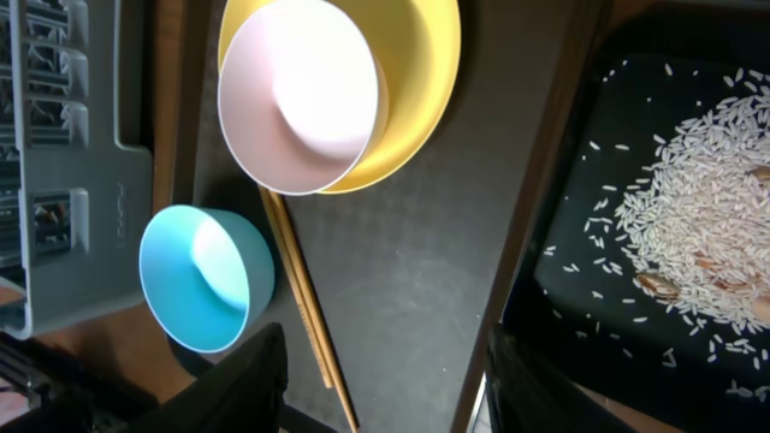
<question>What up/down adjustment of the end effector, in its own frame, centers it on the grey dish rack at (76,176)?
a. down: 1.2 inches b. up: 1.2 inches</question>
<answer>a.</answer>
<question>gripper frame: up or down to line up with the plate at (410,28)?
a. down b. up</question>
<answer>b.</answer>
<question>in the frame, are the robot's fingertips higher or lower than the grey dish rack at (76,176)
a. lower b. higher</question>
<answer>a.</answer>
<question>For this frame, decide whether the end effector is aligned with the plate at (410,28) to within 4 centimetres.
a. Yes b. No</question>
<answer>b.</answer>
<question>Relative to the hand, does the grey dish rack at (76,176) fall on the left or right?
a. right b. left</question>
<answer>b.</answer>
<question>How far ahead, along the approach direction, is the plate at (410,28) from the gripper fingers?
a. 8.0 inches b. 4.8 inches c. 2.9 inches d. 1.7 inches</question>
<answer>a.</answer>
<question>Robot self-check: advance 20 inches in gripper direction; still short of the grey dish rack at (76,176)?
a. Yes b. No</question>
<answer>b.</answer>
